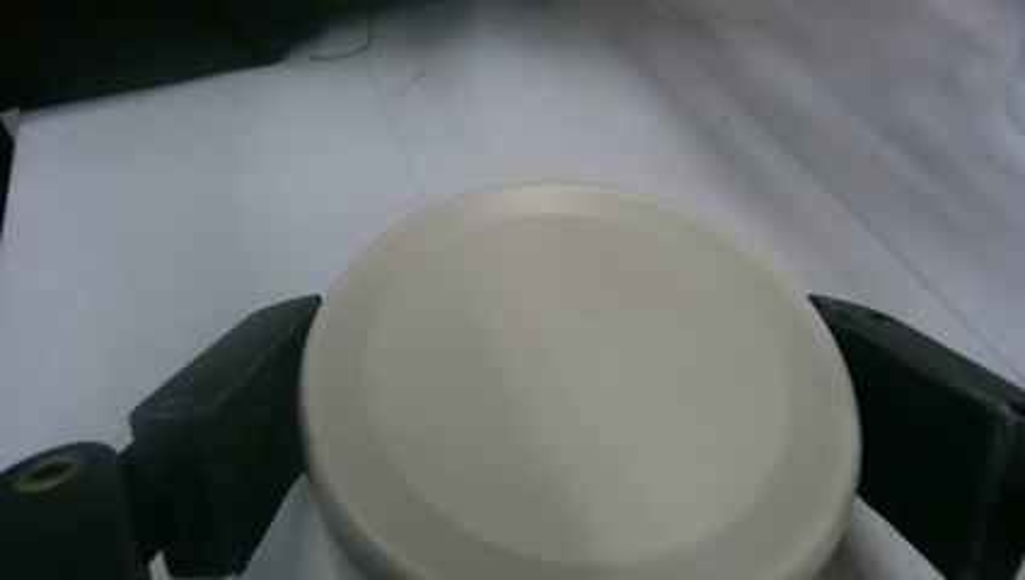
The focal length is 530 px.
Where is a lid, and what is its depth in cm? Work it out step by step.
Location: (581, 412)
Endpoints: (303, 381), (847, 381)
Apparent span = 847 - 303 = 544 px
Physical span ≈ 7.6 cm
Distance = focal length * physical span / apparent span = 530 * 7.6 / 544 = 7.4 cm
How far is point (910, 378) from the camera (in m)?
0.069
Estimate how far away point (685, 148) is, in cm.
13.7
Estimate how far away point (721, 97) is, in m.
0.146
